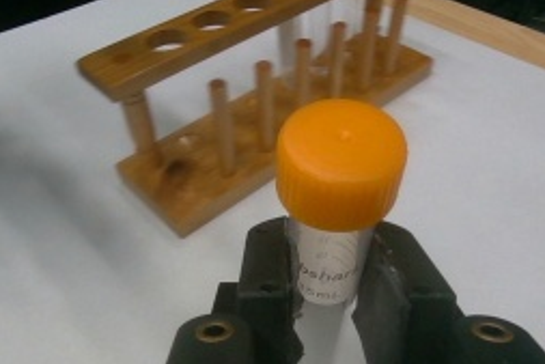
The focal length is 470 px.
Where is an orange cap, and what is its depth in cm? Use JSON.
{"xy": [341, 143], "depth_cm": 6.0}
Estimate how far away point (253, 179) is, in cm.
28.0
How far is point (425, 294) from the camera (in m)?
0.071
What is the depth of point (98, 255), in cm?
26.0
